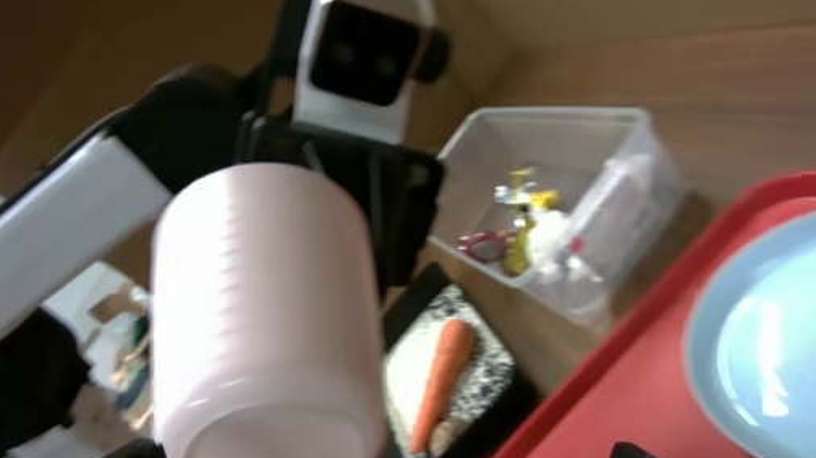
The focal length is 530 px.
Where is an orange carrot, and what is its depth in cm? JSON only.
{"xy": [457, 340], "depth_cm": 57.4}
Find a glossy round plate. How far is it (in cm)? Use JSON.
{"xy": [795, 337], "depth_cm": 33.5}
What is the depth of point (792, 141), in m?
0.422
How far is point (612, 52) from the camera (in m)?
0.704
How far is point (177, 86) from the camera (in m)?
0.282
